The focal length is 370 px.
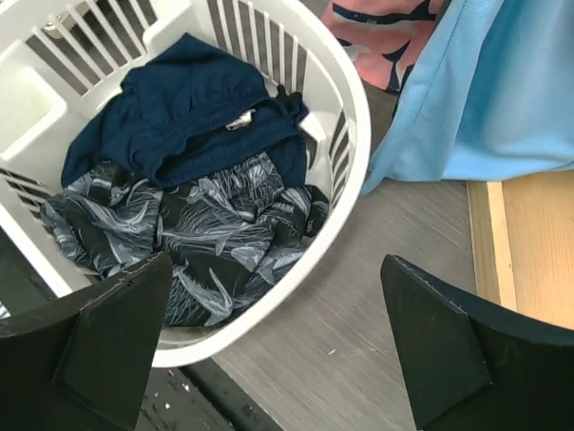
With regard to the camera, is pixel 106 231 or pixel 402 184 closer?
pixel 106 231

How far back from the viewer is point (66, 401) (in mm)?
76

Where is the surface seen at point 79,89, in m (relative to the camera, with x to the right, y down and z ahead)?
(-0.273, -0.165, 0.480)

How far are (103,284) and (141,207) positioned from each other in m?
0.303

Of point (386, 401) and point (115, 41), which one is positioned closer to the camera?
point (386, 401)

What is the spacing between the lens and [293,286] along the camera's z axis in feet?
0.921

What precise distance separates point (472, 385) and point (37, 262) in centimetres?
32.5

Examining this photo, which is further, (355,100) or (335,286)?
(335,286)

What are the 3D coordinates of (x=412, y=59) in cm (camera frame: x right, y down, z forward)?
(15.9, -19.8, 47.0)

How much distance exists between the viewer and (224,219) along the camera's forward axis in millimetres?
365

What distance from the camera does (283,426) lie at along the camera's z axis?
40.5 centimetres

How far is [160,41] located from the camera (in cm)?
43.1

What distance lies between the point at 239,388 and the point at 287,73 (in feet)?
1.199

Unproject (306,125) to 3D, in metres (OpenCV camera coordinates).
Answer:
(0.023, -0.106, 0.438)

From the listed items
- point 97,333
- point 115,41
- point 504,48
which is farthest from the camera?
point 115,41

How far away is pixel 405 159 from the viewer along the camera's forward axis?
381 millimetres

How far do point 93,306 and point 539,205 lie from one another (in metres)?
0.493

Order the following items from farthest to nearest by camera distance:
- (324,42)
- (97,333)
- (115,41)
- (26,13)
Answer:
(115,41), (26,13), (324,42), (97,333)

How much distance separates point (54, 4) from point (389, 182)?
16.80 inches

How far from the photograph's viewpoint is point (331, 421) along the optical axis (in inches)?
15.86

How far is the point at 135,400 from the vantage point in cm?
11.2

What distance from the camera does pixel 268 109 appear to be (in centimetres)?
41.1

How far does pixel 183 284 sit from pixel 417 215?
0.285 metres
